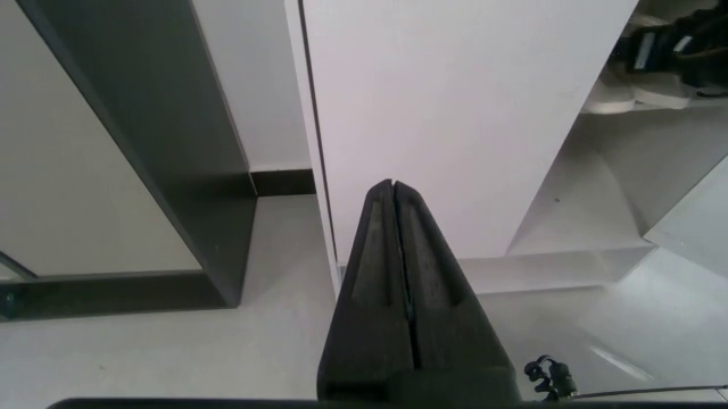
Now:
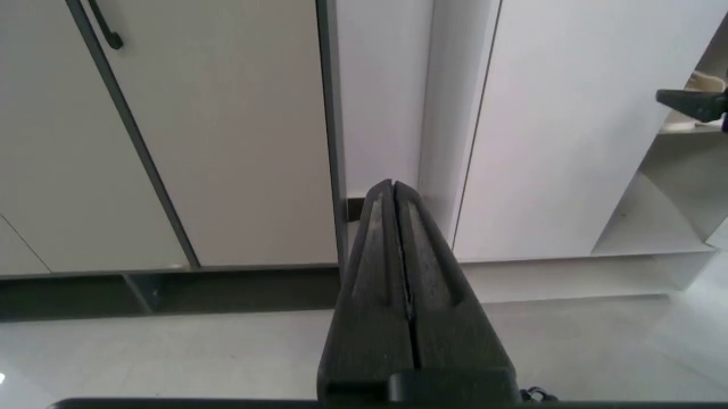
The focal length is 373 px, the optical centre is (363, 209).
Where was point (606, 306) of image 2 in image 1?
[530, 301]
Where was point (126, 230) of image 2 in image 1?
out of view
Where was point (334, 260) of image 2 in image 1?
[196, 266]
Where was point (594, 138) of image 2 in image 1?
[484, 128]
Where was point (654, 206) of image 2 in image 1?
[596, 187]
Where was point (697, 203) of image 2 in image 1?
[642, 189]
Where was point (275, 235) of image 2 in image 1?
[109, 245]
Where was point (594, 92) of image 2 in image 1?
[472, 69]
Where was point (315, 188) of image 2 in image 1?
[130, 194]
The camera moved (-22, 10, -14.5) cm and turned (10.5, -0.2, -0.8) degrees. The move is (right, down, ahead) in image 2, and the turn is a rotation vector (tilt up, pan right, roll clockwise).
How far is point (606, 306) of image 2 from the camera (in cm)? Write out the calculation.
In image 1: (530, 301)
Lens distortion: small
Without the rotation = (530, 301) rotated by (-10.5, 0.2, 0.8) degrees = (541, 381)
Shift in y = 381 - 306 = 75 px
Pixels from centre = 381 - 209 = 172 px
Depth = (focal length · move down - pixels from centre · move ahead) / shift = (373 · 10 - 172 · (-14.5)) / 75 = (3730 - (-2494)) / 75 = 6224 / 75 = 83.0 cm
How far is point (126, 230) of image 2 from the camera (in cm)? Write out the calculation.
In image 1: out of view, so can't triangulate
Estimated depth ≈ 64.8 cm
